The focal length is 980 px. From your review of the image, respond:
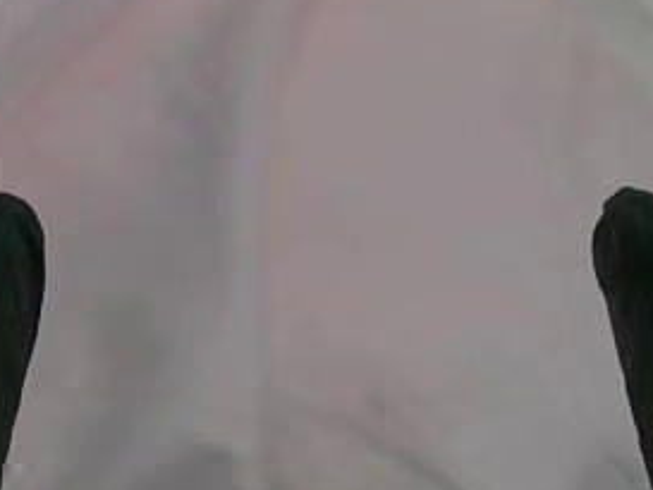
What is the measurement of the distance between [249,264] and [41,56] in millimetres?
78

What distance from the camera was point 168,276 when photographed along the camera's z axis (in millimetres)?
191

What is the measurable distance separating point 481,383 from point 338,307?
3.6cm

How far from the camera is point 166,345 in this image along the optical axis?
0.180m

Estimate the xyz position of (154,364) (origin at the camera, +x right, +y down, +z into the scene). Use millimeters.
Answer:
(-31, 21, 177)

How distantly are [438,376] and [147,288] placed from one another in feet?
0.213

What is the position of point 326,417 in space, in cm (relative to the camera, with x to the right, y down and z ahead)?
(0.0, 3.2, 19.0)

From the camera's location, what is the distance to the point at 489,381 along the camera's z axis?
8.61 inches

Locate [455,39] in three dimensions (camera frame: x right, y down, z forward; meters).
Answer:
(0.039, -0.062, 0.297)

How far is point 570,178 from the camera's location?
0.897ft

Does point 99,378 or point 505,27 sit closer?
point 99,378

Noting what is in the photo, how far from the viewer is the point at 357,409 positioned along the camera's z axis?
0.640 ft

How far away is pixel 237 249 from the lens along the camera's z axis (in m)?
0.198

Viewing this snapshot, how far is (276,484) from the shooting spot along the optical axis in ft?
0.575

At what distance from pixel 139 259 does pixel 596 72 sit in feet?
0.598

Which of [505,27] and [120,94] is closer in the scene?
[120,94]

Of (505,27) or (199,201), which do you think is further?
(505,27)

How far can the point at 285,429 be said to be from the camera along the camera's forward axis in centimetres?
18.4

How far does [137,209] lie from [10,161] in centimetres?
3.1

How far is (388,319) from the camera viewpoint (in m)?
0.213

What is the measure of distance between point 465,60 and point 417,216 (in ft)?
0.239
